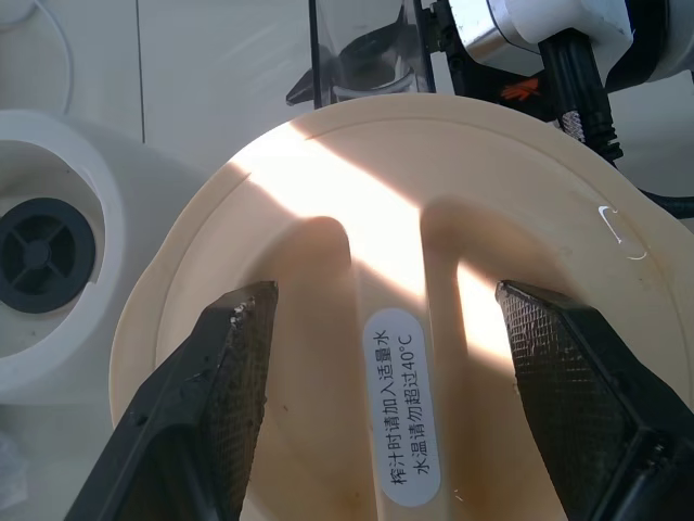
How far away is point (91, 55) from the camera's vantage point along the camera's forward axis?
0.323 m

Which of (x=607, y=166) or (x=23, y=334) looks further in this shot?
(x=23, y=334)

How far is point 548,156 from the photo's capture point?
9.7 centimetres

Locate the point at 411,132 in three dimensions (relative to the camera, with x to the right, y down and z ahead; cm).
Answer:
(1.6, -3.1, 10.4)

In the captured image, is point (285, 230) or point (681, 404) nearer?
point (681, 404)

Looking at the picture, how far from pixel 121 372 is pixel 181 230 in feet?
0.124

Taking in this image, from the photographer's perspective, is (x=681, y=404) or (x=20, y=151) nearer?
(x=681, y=404)

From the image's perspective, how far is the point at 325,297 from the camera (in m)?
0.112

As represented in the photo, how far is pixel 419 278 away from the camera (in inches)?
3.62

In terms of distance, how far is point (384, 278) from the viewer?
3.66 inches

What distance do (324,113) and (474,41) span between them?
1.96 inches

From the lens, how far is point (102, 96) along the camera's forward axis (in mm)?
319

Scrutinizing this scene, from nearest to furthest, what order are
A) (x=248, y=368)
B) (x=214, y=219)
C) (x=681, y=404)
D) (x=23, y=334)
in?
(x=681, y=404)
(x=248, y=368)
(x=214, y=219)
(x=23, y=334)

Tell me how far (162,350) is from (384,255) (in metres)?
0.059

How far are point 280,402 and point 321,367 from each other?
0.014 m

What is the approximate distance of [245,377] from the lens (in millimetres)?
84

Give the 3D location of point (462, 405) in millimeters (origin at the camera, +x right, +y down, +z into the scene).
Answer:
(28, 34, 100)

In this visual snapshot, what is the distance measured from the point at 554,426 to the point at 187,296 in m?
0.085

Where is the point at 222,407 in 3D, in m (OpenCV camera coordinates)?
(-0.019, 0.023, 0.068)

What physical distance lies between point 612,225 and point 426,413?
0.057 m

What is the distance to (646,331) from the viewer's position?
87 millimetres

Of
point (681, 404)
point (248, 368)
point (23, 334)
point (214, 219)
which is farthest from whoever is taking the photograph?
point (23, 334)

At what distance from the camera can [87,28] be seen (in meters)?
0.325
